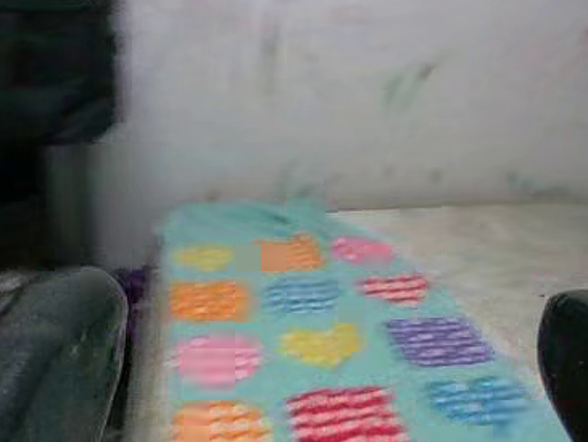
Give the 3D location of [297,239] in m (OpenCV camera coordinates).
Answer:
(0.007, 0.039, 1.271)

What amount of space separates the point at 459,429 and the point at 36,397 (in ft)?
2.412

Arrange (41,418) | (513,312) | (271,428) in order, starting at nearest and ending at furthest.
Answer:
(41,418), (271,428), (513,312)

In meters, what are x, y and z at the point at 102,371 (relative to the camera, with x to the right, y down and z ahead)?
(-0.026, 0.021, 0.088)

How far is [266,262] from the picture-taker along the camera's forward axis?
3.819 feet

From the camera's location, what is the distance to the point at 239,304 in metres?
1.012

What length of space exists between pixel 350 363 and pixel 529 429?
0.777ft

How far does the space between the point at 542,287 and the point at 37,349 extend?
3.751ft

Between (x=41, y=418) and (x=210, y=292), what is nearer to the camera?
(x=41, y=418)

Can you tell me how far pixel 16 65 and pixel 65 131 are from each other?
111 mm

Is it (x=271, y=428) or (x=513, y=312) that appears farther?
(x=513, y=312)

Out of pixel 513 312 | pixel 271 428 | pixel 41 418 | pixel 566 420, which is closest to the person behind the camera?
pixel 41 418

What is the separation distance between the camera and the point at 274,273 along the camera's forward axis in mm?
1121

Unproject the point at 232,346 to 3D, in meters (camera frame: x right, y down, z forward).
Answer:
(-0.084, 0.174, 0.898)

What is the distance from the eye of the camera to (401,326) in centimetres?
96.2

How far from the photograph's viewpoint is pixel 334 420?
74.6 centimetres

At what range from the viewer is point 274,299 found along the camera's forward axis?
1.034 metres

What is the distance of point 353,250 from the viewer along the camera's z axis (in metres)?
1.234

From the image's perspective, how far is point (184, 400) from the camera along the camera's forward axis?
2.542 ft

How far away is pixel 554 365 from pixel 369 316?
90.0 centimetres

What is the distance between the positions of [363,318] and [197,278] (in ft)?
0.964

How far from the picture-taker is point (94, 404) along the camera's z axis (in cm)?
8.5
